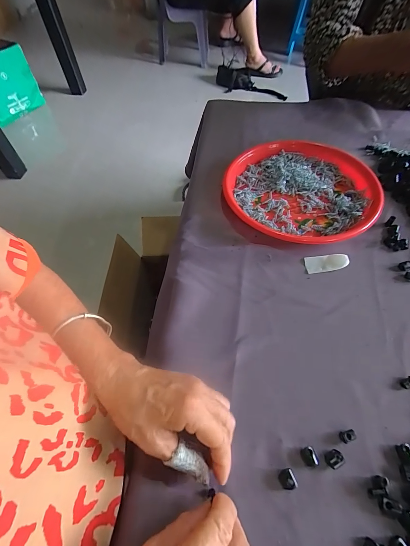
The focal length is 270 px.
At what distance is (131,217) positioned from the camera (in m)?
1.207

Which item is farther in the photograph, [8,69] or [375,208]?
[8,69]

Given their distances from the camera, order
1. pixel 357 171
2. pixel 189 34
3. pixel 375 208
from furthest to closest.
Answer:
pixel 189 34
pixel 357 171
pixel 375 208

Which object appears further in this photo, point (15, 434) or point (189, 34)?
point (189, 34)

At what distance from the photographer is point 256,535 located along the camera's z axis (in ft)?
0.745

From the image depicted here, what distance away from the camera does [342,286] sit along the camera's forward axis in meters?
0.353

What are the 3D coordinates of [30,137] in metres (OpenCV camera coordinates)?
(-1.083, -0.841, 1.676)

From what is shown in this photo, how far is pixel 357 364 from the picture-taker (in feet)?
0.983

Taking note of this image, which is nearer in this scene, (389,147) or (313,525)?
(313,525)

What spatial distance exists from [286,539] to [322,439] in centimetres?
8.4

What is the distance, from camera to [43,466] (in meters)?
0.186

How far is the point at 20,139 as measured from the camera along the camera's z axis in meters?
1.658

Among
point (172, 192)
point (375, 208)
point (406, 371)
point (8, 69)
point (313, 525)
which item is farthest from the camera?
point (8, 69)

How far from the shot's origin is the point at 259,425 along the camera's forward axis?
0.899ft

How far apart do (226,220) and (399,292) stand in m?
0.254

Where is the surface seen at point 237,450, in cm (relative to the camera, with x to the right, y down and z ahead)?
(3.2, 17.3, 26.2)

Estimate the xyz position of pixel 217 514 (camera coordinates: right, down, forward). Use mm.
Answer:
(9, 171, 192)

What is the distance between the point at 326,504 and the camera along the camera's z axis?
23.6cm

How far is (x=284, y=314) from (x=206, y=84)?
5.968 feet

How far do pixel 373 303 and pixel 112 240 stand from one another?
109.4 cm

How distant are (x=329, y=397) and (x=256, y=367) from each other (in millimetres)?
79

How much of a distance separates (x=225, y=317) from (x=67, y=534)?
0.233m

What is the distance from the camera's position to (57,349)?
0.776 feet
